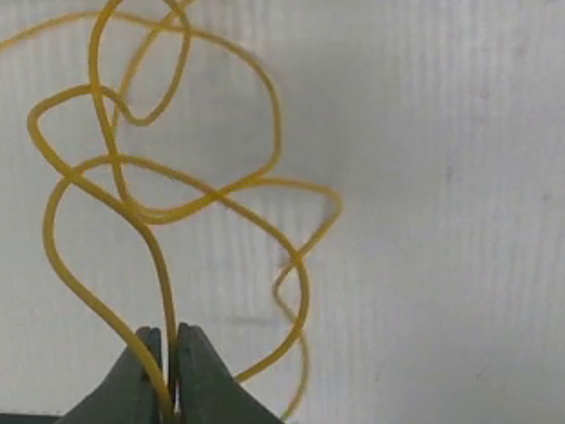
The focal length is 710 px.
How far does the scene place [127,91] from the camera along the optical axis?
0.217 metres

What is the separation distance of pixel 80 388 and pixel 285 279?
0.087 meters

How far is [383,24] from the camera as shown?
0.684 ft

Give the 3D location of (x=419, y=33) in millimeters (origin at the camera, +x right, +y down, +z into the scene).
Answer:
(37, -50, 209)

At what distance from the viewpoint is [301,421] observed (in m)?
0.247

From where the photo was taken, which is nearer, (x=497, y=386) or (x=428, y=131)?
(x=428, y=131)

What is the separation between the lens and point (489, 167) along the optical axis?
0.716 ft

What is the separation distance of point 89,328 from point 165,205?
55 millimetres

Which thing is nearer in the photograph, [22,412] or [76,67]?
[76,67]

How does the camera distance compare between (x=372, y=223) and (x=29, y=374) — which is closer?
(x=372, y=223)

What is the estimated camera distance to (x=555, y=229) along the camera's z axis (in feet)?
0.730

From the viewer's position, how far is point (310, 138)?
0.218m

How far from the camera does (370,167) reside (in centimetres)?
22.0

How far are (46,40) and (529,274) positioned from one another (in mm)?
165

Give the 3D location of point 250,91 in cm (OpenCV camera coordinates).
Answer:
(-1.0, -3.6, 21.5)

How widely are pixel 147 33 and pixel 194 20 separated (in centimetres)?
1.5

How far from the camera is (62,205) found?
0.749ft
